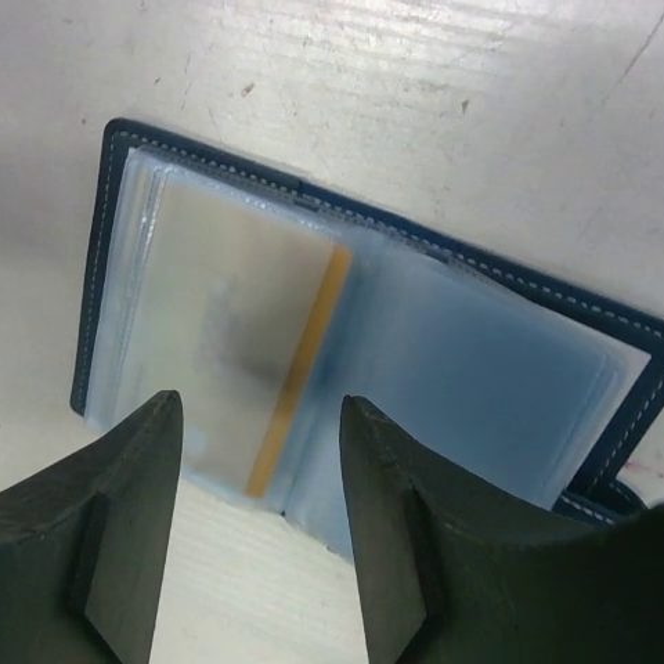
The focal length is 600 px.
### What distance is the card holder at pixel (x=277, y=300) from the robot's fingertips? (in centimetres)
3.0

